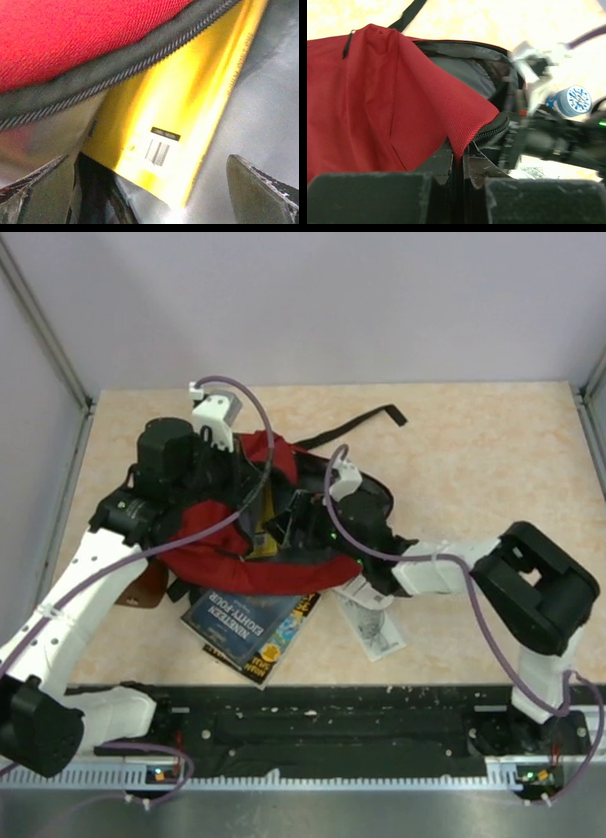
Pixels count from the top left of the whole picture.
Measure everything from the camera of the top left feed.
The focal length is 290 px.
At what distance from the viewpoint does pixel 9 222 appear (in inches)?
3.20

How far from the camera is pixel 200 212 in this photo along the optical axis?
194 millimetres

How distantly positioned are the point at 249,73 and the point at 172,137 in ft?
0.239

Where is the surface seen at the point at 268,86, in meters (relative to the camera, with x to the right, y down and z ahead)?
(0.082, -0.017, 0.199)

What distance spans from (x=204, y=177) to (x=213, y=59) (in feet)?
0.270

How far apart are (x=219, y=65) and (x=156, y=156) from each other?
0.078 meters

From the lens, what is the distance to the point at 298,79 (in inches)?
7.35

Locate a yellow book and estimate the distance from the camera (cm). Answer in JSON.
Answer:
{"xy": [189, 87], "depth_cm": 20.9}

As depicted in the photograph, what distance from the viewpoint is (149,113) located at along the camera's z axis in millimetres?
230

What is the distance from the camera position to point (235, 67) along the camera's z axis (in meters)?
0.196

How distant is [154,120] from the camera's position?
0.224 metres

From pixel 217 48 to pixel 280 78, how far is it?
0.156 ft

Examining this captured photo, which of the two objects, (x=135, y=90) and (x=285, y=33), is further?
(x=135, y=90)

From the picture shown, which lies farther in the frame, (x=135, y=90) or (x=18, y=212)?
(x=135, y=90)

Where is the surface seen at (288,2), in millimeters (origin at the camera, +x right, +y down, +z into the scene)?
(99, -78, 206)

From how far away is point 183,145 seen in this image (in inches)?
7.91

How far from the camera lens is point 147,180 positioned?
21.5cm

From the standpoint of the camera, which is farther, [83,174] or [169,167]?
[83,174]
